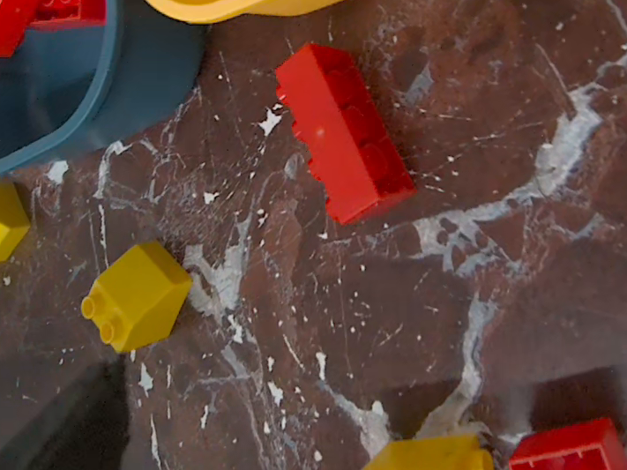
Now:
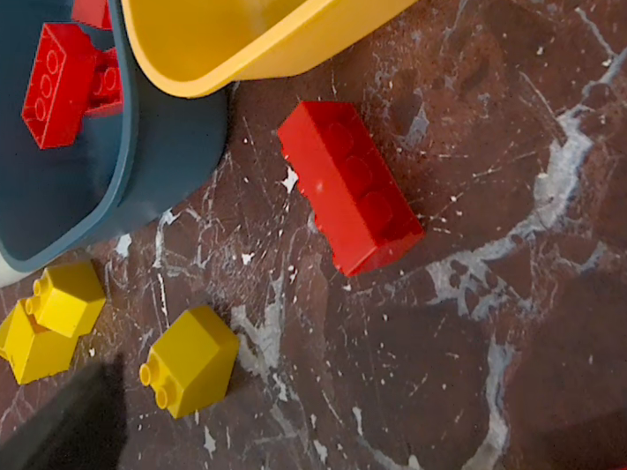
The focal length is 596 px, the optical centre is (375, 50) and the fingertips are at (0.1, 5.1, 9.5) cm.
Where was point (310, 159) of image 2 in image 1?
[311, 103]
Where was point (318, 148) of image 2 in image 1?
[322, 93]
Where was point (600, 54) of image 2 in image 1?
[620, 37]
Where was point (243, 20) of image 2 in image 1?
out of view
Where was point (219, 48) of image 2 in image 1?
out of view
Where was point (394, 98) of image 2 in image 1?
[398, 53]
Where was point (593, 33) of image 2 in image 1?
[615, 17]
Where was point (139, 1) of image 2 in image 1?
out of view
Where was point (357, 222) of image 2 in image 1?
[359, 172]
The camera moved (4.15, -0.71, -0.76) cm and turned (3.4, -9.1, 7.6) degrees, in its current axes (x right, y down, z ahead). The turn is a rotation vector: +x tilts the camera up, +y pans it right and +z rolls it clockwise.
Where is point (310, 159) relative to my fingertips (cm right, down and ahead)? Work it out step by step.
Same point in image 1: (311, 103)
Lens distortion: small
Without the rotation = (311, 103) rotated by (-3.4, 9.1, -7.6) degrees = (416, 140)
Shift in x = 416 - 310 = 106 px
Pixels from centre = 416 - 375 = 41 px
Depth = (focal length * move right - pixels from centre * move ahead) / shift = (596 * 4.15 - 41 * (-0.76)) / 106 = (2473.4 - (-31.16)) / 106 = 2504.56 / 106 = 23.6 cm
Right of the camera: about -2.6 cm
Down from the camera: about 4.0 cm
From the fingertips = (right, down, depth) - fingertips = (-2.6, 4.0, 23.6) - (0.1, 5.1, 9.5) = (-2.7, -1.1, 14.1) cm
Between the fingers? no
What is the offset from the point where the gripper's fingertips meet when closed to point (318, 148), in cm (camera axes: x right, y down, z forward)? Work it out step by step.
Same point in image 1: (322, 93)
Lens distortion: small
Without the rotation = (322, 93) rotated by (-3.4, 9.1, -7.6) degrees = (425, 129)
Shift in x = 425 - 318 = 107 px
Pixels from centre = 425 - 375 = 50 px
Depth = (focal length * move right - pixels from centre * move ahead) / shift = (596 * 4.15 - 50 * (-0.76)) / 107 = (2473.4 - (-38)) / 107 = 2511.4 / 107 = 23.5 cm
Right of the camera: about -2.2 cm
Down from the camera: about 3.6 cm
From the fingertips = (right, down, depth) - fingertips = (-2.2, 3.6, 23.5) - (0.1, 5.1, 9.5) = (-2.3, -1.5, 14.0) cm
Between the fingers? no
